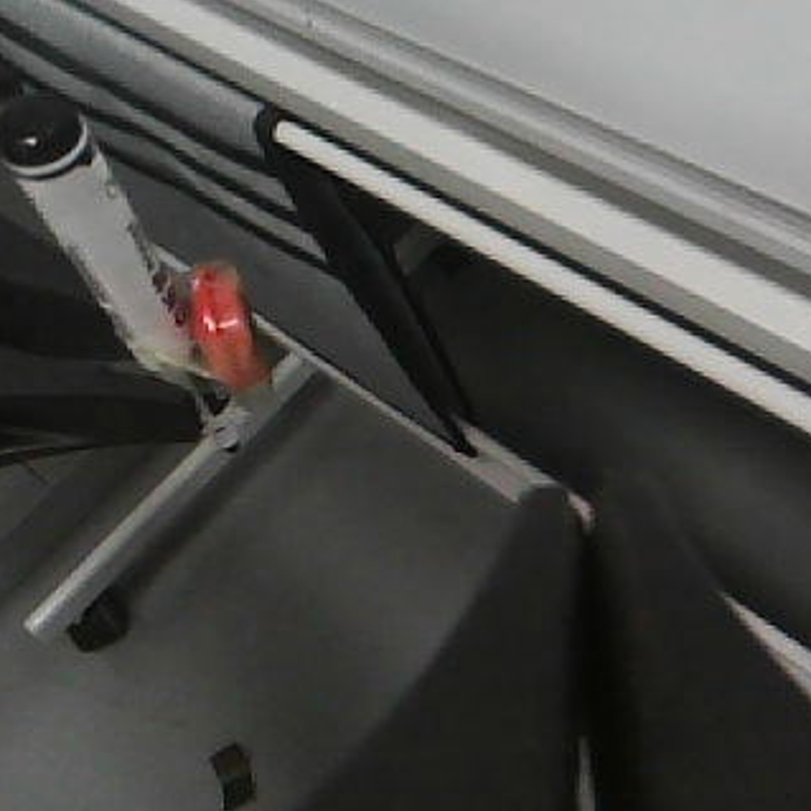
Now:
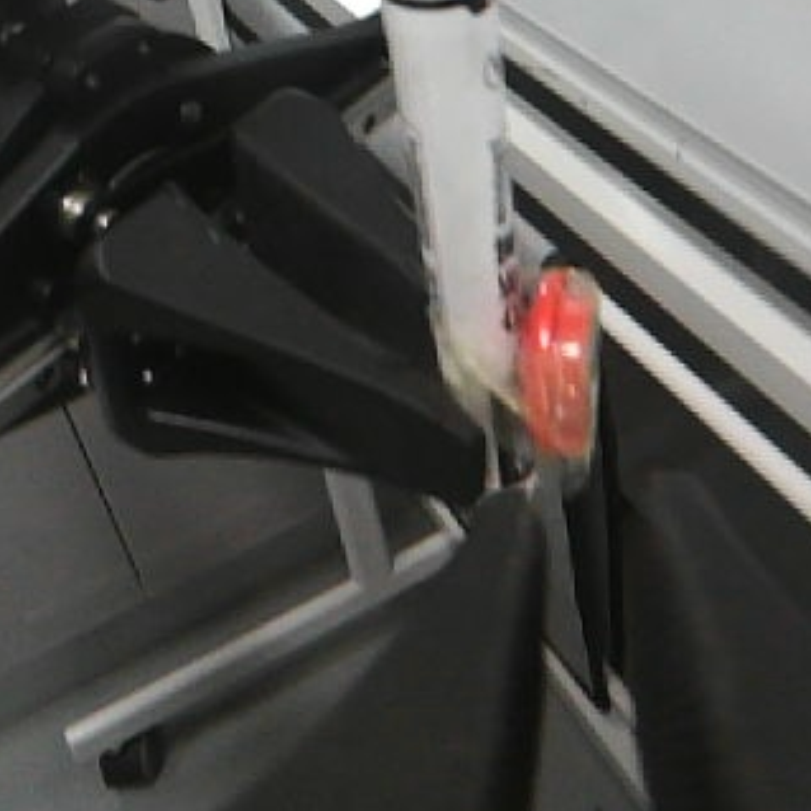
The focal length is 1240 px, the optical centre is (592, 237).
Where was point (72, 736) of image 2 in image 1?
[33, 624]
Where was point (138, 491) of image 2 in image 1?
hidden
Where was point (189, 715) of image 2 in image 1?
[135, 568]
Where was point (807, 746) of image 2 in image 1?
on the gripper
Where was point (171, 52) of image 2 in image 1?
moved
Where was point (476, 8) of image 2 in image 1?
moved
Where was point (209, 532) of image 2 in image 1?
hidden
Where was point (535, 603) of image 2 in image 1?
on the gripper
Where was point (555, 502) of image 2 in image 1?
on the gripper
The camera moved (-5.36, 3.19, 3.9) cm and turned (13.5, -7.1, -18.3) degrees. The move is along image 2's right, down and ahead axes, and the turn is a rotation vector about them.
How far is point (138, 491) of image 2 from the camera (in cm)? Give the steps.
Same point in image 1: hidden, so can't triangulate
Depth ~ 112.1 cm
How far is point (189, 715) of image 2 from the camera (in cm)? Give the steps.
Same point in image 1: (135, 568)
Lens distortion: small
With the camera's turn undone = (135, 568) rotated by (-13.5, 7.1, 18.3) degrees = (143, 731)
Disparity in x = 143 - 189 = -46 px
Pixels from centre = 143 - 592 = -449 px
Depth = (focal length * move right - pixels from centre * move ahead) / disparity = (1240 * (-5.36) - (-449) * 3.9) / (-46) = (-6646.4 - (-1751.1)) / (-46) = -4895.3 / (-46) = 106.4 cm
